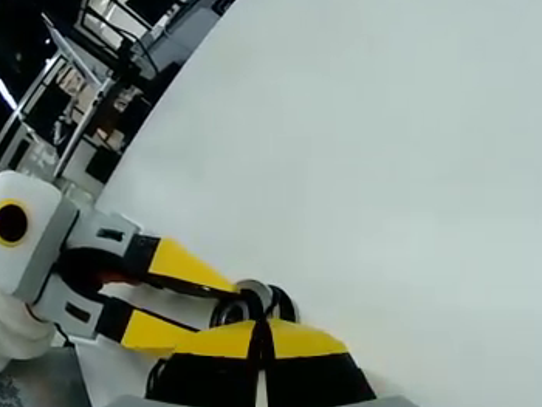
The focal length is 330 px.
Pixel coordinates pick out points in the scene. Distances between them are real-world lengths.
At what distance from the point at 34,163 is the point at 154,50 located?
4.094m

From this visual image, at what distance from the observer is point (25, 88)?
14.168ft

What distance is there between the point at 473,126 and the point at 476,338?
90mm

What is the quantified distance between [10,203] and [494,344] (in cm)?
21.5

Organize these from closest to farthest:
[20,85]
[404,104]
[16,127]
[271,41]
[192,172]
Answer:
[404,104], [192,172], [271,41], [20,85], [16,127]

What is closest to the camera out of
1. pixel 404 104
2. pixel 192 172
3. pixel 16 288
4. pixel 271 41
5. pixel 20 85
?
pixel 16 288

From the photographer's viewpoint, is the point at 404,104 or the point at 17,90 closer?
the point at 404,104

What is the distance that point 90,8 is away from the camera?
13.515 feet

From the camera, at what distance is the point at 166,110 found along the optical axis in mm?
542

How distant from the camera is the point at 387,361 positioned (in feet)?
0.343

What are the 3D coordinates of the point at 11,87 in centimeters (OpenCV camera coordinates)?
(-425.8, -177.9, 386.5)

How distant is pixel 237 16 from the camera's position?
56.9cm

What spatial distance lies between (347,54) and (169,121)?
0.339 metres

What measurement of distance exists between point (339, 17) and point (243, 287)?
252mm

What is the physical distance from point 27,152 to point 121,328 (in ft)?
20.667

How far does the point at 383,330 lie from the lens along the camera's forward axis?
0.370 ft

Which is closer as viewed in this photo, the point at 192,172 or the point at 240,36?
the point at 192,172

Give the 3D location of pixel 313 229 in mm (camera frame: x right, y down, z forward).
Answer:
(22, 14, 165)

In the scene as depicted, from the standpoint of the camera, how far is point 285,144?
0.222 metres

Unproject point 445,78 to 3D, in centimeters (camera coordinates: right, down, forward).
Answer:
(9.3, -6.3, 14.6)

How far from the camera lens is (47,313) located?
149mm

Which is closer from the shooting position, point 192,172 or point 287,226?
point 287,226

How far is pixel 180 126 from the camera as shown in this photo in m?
0.426
